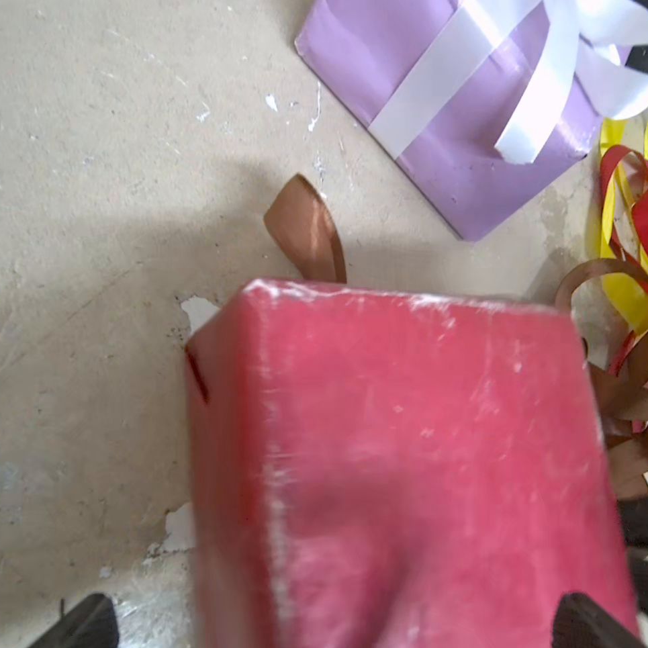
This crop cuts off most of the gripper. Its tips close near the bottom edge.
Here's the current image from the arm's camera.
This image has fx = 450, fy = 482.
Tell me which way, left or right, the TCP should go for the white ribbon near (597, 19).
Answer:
right
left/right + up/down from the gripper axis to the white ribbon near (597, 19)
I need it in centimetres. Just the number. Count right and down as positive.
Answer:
11.3, -12.6
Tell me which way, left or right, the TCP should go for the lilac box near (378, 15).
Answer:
right
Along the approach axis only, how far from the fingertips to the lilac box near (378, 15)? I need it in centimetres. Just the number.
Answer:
18.1
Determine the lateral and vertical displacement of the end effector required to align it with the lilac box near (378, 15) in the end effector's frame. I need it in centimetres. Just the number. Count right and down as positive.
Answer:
1.6, -12.7
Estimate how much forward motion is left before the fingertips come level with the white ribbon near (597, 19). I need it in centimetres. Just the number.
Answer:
17.9
